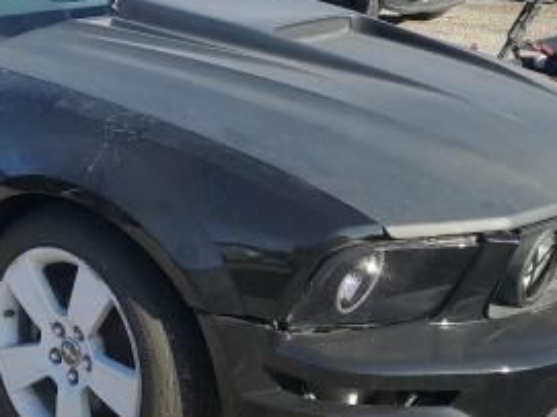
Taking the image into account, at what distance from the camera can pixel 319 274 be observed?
7.29ft

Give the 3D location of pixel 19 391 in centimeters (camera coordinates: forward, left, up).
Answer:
(275, 70, -50)

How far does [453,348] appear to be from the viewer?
2304 millimetres

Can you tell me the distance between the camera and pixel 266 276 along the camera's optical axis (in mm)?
2243

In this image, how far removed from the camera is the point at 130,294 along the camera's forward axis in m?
2.40

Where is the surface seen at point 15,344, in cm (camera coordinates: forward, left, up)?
(274, 71, -37)

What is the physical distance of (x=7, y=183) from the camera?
2.57m

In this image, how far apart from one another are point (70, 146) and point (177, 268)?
44 cm

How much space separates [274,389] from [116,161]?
0.64 metres

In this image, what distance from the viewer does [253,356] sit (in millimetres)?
2290

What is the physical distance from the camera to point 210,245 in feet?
7.48

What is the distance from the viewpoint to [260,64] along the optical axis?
2989 mm

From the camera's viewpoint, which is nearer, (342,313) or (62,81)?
(342,313)

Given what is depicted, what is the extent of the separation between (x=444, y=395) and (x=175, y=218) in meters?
0.69

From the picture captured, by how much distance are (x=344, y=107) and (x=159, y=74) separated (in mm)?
512

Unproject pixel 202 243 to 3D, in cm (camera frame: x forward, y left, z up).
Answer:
(229, 17, -8)

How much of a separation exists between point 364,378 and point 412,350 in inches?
4.9

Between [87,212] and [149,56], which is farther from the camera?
[149,56]

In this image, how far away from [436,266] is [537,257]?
0.29 meters

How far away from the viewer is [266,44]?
10.2ft
